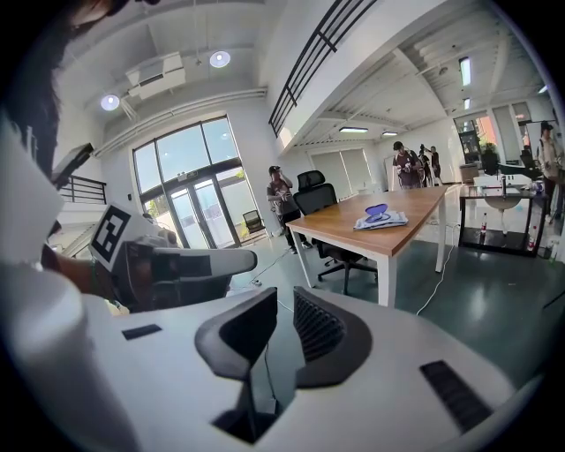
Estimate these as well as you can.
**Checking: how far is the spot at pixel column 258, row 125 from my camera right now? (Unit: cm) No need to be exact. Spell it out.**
Three hundred seventy-nine centimetres.

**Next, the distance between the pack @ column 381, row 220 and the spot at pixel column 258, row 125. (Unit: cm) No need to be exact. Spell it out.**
Four hundred seventy-four centimetres.

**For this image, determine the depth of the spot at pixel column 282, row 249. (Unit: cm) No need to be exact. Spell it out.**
Two hundred eighty-five centimetres.

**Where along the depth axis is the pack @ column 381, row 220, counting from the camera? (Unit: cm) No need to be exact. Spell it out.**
Forty-eight centimetres.

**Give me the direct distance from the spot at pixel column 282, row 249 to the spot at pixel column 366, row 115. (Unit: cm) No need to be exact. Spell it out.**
Four hundred twenty-nine centimetres.

